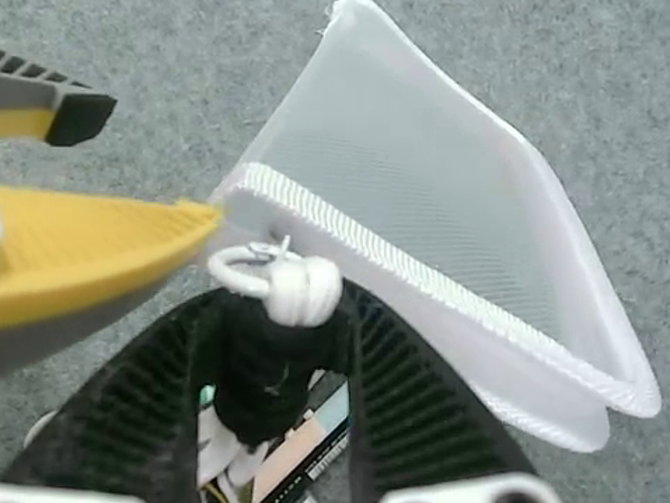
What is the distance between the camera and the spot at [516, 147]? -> 326 mm.
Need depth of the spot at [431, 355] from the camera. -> 105 mm.
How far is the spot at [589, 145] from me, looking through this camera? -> 336 mm.
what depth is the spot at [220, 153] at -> 301 mm.
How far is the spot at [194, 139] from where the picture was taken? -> 300 mm.
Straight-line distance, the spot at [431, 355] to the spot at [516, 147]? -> 244 mm.
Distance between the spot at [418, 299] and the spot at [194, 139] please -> 180 mm.
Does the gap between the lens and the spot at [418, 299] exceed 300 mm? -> No.
